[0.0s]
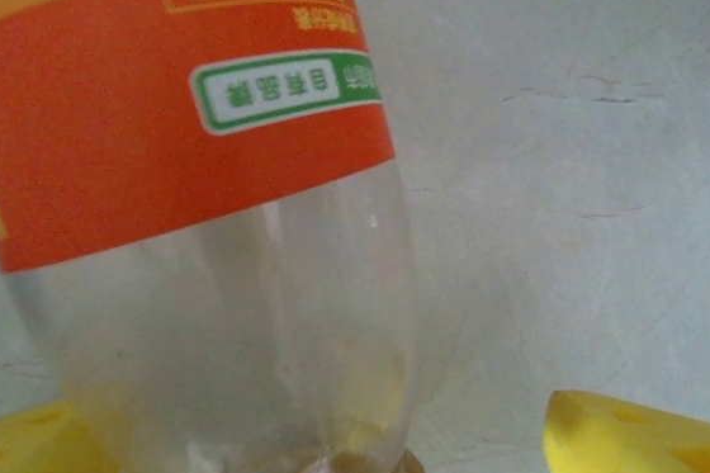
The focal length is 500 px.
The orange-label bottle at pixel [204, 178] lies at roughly 4.9cm from the camera.
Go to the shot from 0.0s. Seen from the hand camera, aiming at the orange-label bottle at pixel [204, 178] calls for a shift up.
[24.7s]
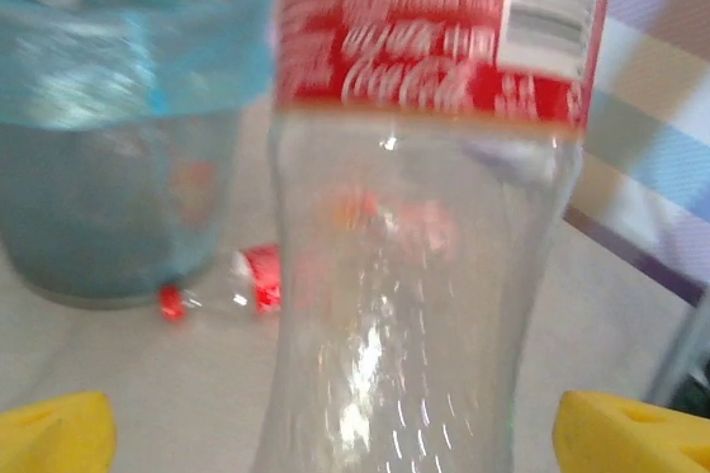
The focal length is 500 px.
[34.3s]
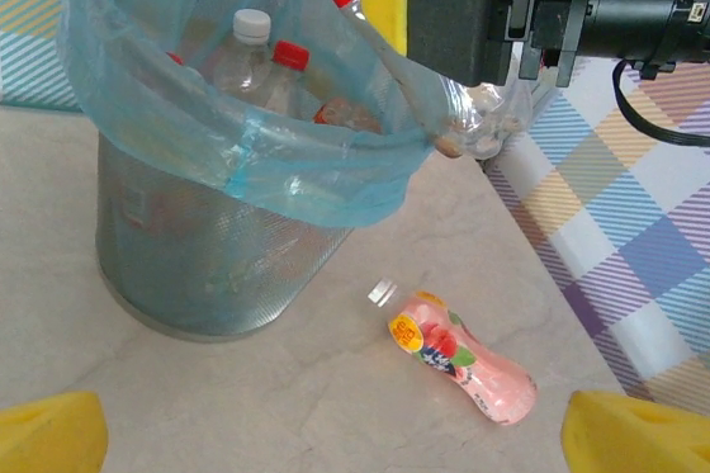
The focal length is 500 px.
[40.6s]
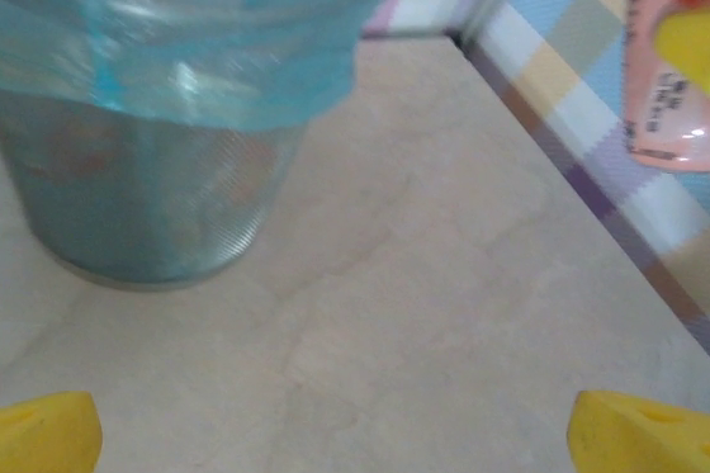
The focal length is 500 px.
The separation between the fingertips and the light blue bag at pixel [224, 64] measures 16.2cm.
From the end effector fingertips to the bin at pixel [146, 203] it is 25.3cm.
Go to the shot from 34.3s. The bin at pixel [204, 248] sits 27.9cm from the gripper's fingertips.
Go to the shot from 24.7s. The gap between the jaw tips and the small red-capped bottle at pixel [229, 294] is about 42.7cm.
